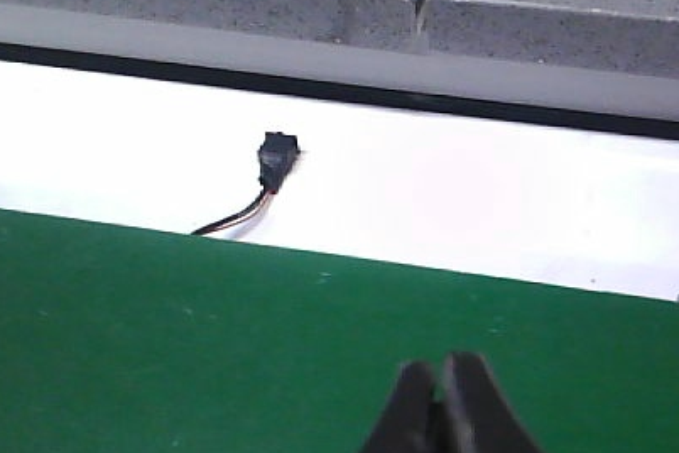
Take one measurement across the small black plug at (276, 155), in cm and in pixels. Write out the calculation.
Real span ≈ 3.7 cm
Edges: (263, 187), (286, 134)
Span in pixels = √((286 - 263)² + (187 - 134)²) = 58 px
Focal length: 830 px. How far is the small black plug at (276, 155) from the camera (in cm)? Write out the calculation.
Depth = focal length · real span / span in pixels = 830 · 3.7 / 58 = 52.9 cm
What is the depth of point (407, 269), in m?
0.371
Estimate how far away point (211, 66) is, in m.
0.568
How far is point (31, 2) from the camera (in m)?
0.536
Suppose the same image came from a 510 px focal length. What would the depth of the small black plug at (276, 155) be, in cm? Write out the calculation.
Depth = focal length · real span / span in pixels = 510 · 3.7 / 58 = 32.5 cm
